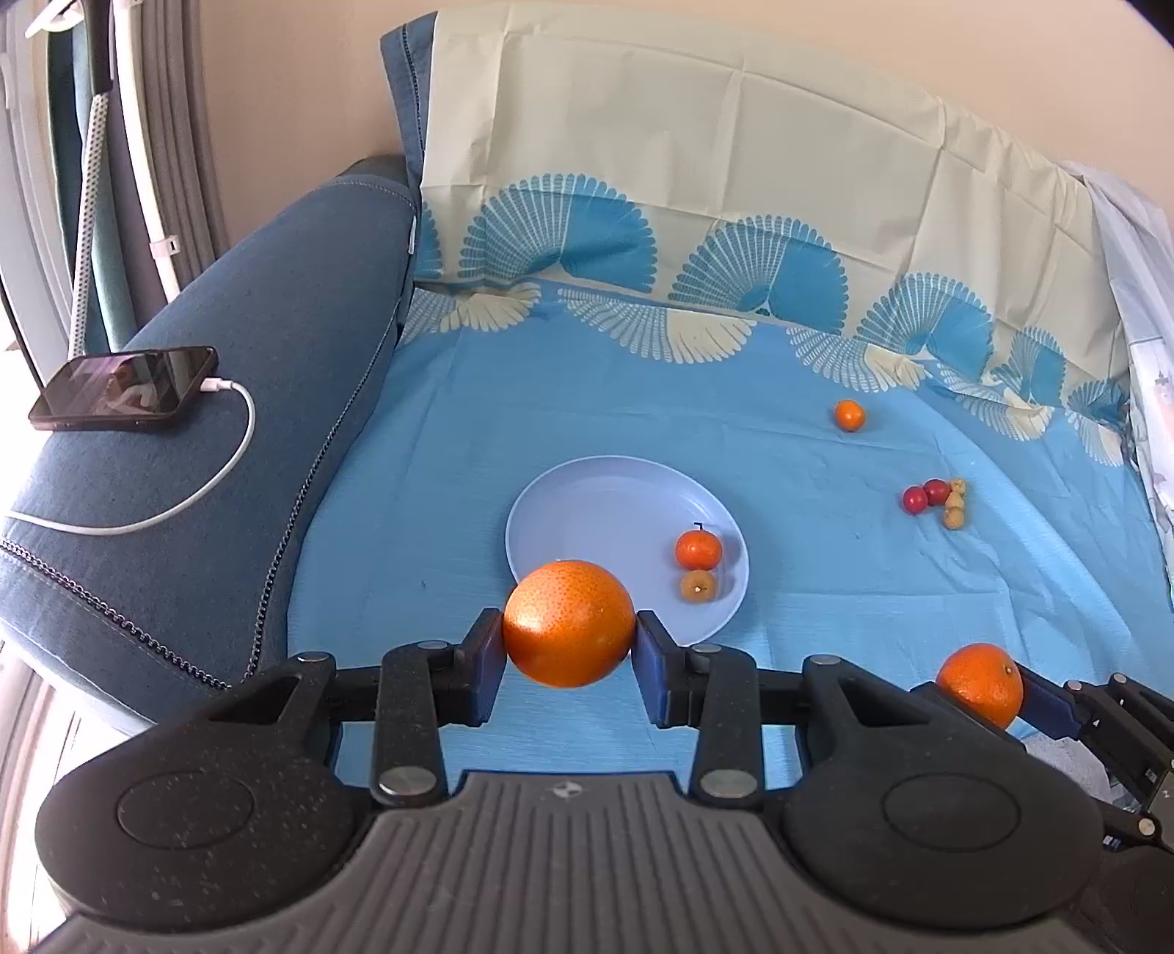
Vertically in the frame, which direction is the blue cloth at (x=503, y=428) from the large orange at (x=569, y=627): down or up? Up
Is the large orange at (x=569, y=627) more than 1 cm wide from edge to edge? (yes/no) Yes
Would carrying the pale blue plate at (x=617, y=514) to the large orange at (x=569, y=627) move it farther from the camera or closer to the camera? Closer
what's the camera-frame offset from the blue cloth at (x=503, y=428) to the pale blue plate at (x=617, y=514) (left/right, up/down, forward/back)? Right 10.6 cm; down 8.1 cm; back 6.2 cm
